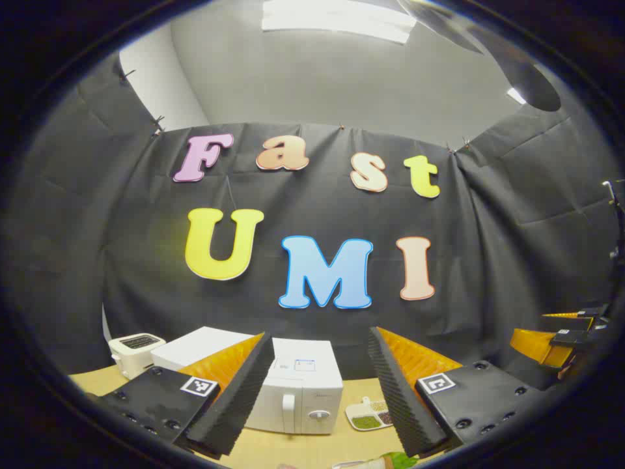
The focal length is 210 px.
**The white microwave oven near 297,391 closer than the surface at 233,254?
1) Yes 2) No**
1

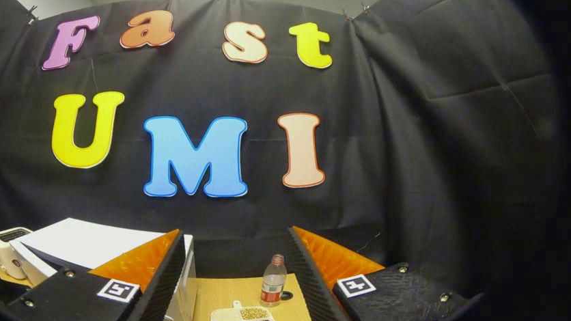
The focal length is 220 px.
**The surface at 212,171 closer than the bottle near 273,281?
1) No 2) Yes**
1

